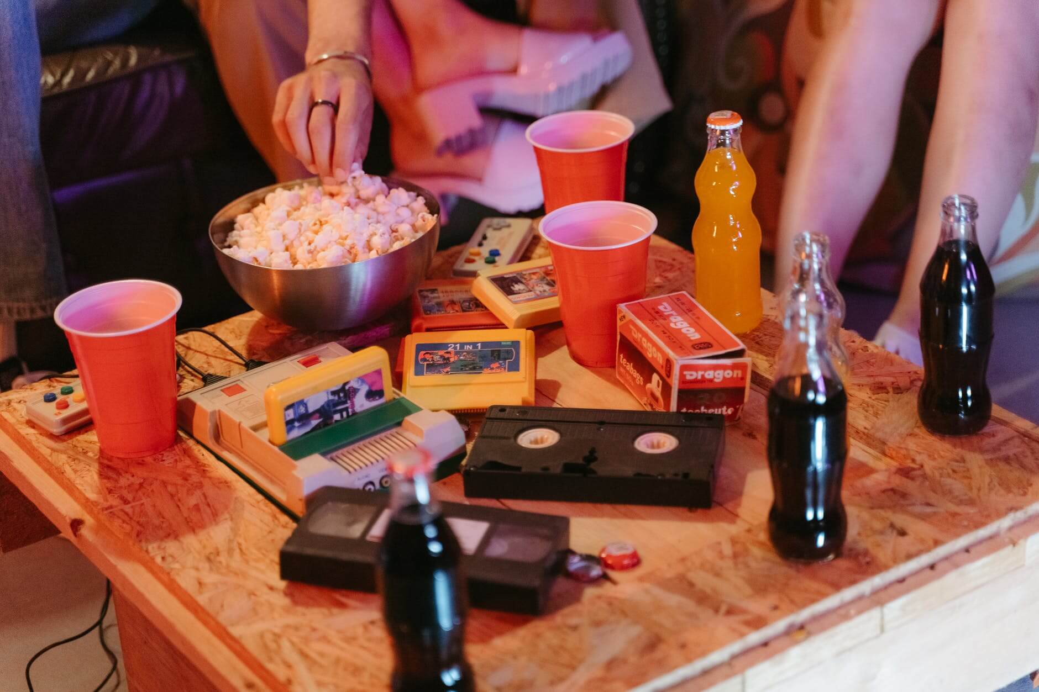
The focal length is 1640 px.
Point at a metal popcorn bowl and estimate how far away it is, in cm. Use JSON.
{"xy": [325, 284], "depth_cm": 145.2}
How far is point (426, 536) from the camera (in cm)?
102.8
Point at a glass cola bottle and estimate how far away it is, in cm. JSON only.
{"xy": [807, 442], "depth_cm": 113.8}
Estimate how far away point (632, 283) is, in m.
1.424
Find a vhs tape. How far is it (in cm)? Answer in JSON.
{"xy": [479, 531], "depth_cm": 118.6}
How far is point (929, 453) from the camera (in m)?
1.289
